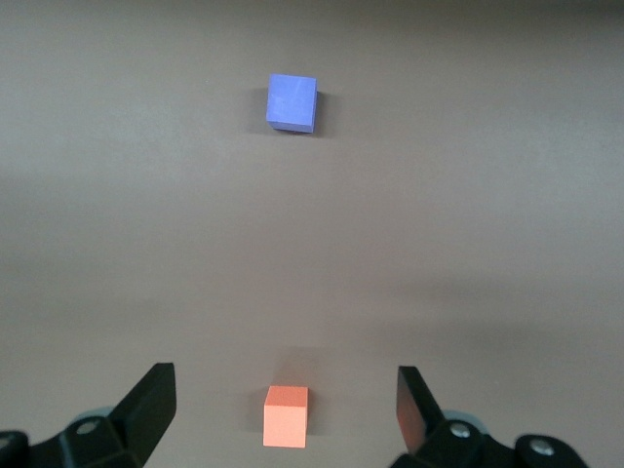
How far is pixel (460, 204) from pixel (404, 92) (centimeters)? ~18.2 cm
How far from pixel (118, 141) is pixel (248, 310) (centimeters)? ~31.7 cm
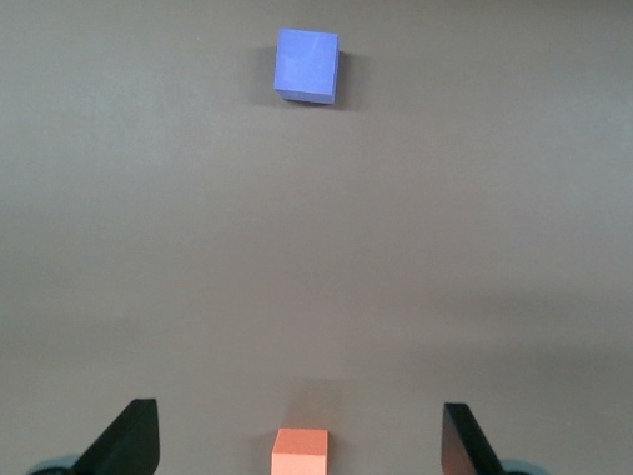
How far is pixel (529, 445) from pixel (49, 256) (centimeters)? ~62.4 cm
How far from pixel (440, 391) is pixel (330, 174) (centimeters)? ~29.2 cm
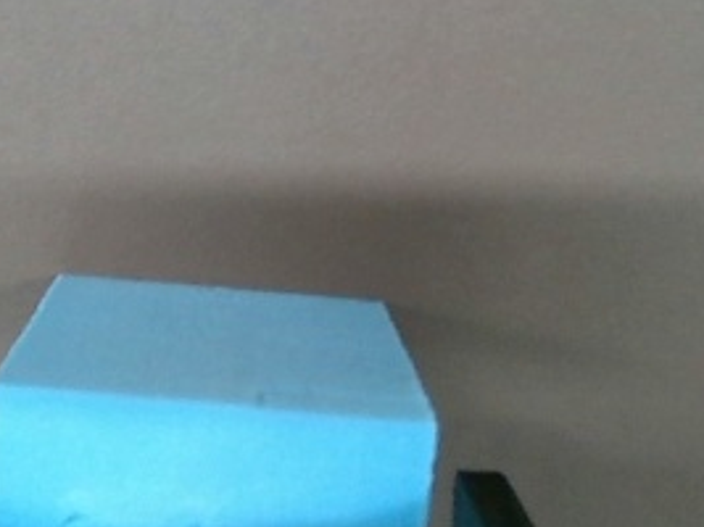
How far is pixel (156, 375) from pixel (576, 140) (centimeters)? ~9.4 cm
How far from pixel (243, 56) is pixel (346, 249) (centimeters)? ~4.0 cm
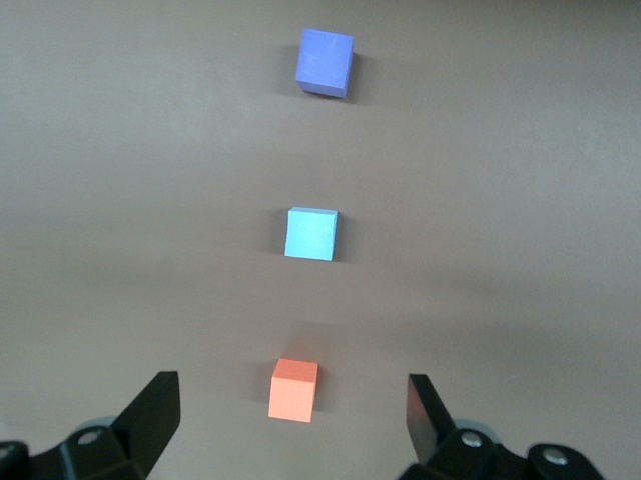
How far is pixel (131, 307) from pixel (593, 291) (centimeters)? ~68.3 cm
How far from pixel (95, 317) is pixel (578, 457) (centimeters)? ~66.2 cm
